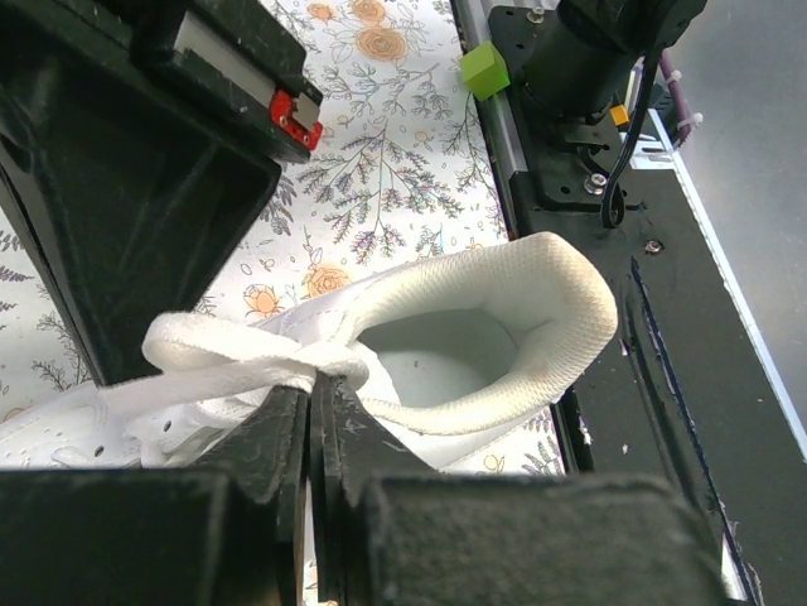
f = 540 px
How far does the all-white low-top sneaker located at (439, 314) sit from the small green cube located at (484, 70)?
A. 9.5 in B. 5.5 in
A. 9.5 in
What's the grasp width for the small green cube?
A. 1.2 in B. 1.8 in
A. 1.2 in
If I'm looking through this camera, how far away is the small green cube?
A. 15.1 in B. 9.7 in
A. 15.1 in
